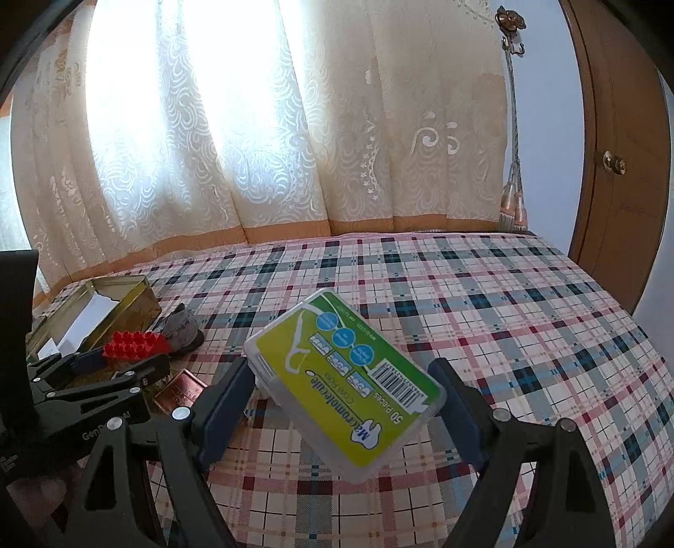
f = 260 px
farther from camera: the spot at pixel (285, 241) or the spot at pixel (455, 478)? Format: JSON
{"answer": "spot at pixel (285, 241)"}
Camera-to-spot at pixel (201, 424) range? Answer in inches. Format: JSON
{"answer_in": 2.5}
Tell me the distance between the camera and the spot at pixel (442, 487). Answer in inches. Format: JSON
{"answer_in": 4.3}
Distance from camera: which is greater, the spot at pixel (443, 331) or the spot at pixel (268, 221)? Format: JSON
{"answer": "spot at pixel (268, 221)"}
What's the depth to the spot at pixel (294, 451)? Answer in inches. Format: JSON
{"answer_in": 5.5}
